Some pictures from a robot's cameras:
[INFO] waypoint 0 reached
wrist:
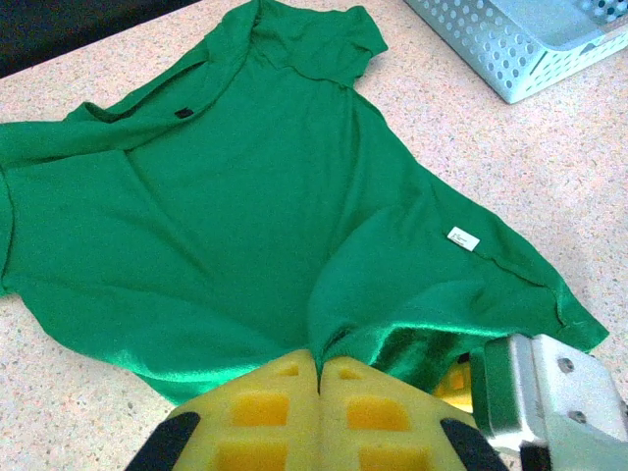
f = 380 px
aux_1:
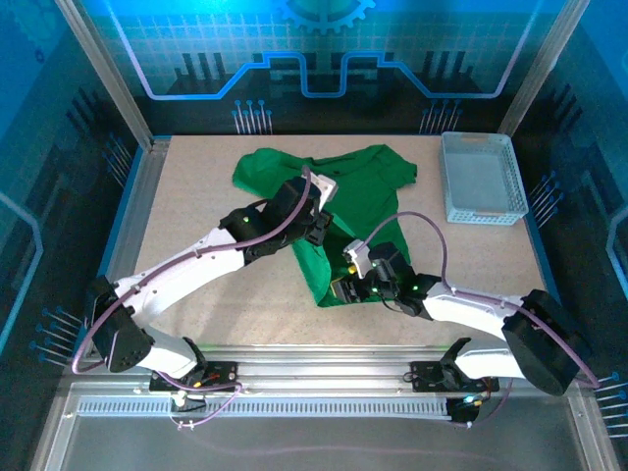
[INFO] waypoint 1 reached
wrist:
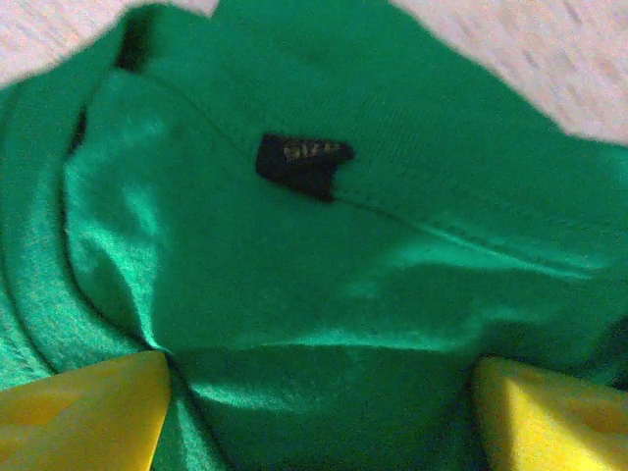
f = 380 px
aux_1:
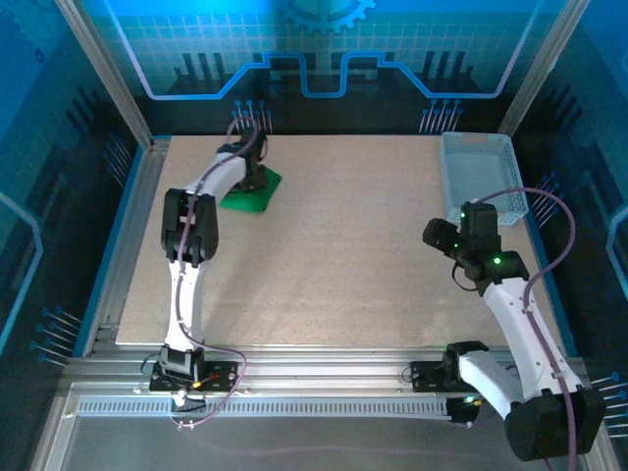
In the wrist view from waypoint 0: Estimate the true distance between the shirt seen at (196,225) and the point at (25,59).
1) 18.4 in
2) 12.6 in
2)
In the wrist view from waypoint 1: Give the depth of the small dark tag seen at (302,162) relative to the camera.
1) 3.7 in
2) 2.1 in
1)
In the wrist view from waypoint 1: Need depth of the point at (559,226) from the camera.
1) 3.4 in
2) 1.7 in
1)
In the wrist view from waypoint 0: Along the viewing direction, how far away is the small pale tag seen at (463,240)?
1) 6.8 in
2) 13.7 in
2)
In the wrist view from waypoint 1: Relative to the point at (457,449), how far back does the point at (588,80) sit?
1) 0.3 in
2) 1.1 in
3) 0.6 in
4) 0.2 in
2)
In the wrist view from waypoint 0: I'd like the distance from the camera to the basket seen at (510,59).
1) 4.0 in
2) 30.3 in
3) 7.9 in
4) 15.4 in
4)
